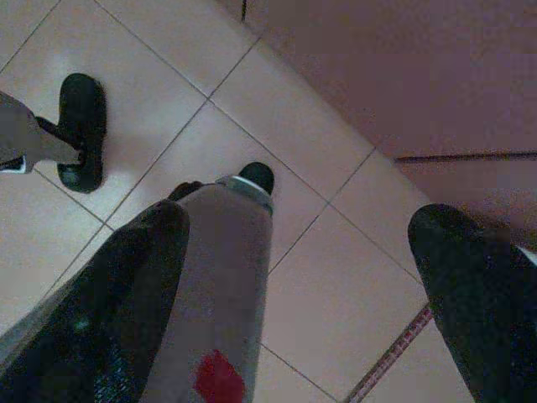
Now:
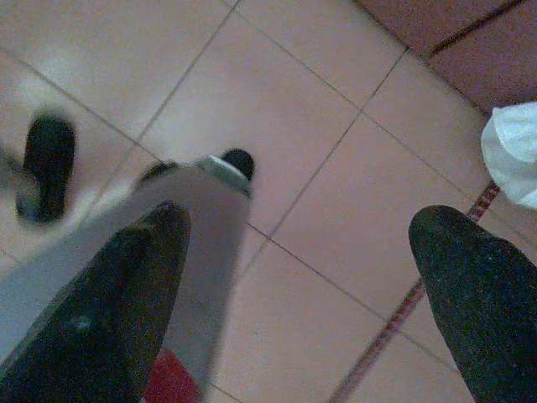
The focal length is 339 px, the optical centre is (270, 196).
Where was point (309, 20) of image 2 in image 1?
[282, 114]
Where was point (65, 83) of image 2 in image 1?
hidden
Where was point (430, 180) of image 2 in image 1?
[393, 273]
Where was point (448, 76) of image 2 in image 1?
[416, 177]
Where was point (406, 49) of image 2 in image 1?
[375, 148]
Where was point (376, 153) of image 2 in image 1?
[341, 245]
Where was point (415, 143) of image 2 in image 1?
[380, 238]
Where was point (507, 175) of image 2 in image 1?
hidden
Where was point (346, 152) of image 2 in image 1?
[312, 243]
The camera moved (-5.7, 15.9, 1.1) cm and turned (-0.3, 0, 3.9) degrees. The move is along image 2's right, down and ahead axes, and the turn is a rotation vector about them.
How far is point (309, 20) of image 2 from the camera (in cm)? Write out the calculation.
Match in image 1: (282, 114)
Lens distortion: small
Corrected for the turn = (282, 114) rotated by (0.3, 0, -3.9) degrees = (276, 111)
Shift in y = 111 - 20 = 91 px
Pixels from centre = 111 - 196 = -85 px
Depth = (focal length · move down - pixels from centre · move ahead) / shift = (339 · 15.9 - (-85) · 1.1) / 91 = (5390.1 - (-93.5)) / 91 = 5483.6 / 91 = 60.3 cm
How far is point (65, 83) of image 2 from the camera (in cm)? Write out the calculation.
Match in image 1: hidden, so can't triangulate
Depth ≈ 56.6 cm
